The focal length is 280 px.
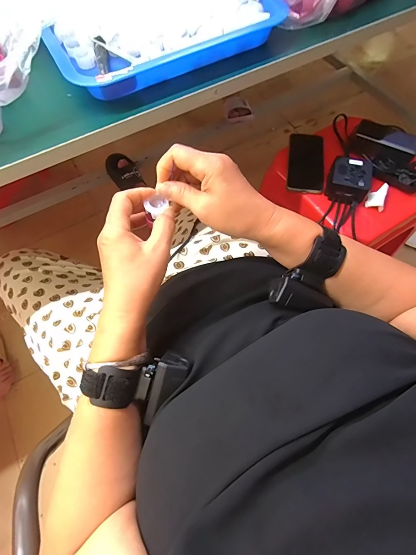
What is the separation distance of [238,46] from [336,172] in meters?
0.288

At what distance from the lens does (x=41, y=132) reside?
35.6 centimetres

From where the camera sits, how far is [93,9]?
371mm

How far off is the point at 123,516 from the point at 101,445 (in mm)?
57

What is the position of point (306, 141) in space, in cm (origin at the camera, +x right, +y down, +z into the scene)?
(21.7, -30.0, 62.5)

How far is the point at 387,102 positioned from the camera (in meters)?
1.053

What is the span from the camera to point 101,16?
0.370 m

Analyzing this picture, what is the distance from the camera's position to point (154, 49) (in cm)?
36.8

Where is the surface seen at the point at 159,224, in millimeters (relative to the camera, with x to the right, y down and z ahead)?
(-49, -54, 290)

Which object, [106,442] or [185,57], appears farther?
[185,57]

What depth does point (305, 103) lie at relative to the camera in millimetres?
1303

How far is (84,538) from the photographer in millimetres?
221

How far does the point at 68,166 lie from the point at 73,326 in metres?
1.012

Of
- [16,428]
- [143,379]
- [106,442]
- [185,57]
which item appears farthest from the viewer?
[16,428]

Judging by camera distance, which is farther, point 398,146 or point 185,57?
point 398,146

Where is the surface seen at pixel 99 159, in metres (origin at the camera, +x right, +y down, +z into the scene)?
(-0.480, -0.520, 1.254)

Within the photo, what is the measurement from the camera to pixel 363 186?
0.530 metres

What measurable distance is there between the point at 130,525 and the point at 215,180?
299mm

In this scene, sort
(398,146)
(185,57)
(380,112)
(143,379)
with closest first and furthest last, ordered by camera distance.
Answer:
(143,379) < (185,57) < (398,146) < (380,112)

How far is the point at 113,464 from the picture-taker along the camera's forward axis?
9.58 inches

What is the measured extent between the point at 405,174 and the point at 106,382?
653 millimetres

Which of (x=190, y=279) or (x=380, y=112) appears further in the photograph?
(x=380, y=112)

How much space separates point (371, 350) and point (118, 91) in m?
0.383
